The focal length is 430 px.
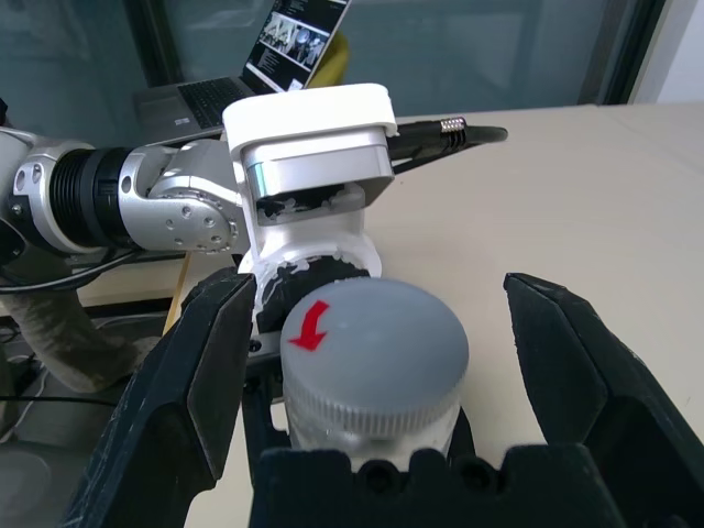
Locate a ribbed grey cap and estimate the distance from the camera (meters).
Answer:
(374,341), 0.111 meters

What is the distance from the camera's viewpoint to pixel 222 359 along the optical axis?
92mm

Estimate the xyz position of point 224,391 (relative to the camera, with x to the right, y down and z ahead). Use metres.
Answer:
(-0.025, 0.027, 0.091)

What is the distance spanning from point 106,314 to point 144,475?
1.463 m

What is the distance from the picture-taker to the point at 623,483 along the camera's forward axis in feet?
0.248

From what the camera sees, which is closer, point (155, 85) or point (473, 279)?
point (473, 279)

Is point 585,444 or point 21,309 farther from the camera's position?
point 21,309

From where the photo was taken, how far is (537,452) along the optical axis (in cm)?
6.2

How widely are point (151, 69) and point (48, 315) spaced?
51.9 centimetres

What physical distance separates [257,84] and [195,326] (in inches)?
27.01

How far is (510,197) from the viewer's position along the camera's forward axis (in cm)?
50.3

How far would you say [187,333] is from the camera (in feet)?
0.288

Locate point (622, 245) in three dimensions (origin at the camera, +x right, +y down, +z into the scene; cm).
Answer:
(27.3, -1.9, 42.1)

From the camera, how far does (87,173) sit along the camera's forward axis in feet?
0.753

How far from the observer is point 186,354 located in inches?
3.24

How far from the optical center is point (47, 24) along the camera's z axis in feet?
2.735

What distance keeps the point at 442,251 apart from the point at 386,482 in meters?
0.371

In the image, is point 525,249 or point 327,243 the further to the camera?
point 525,249
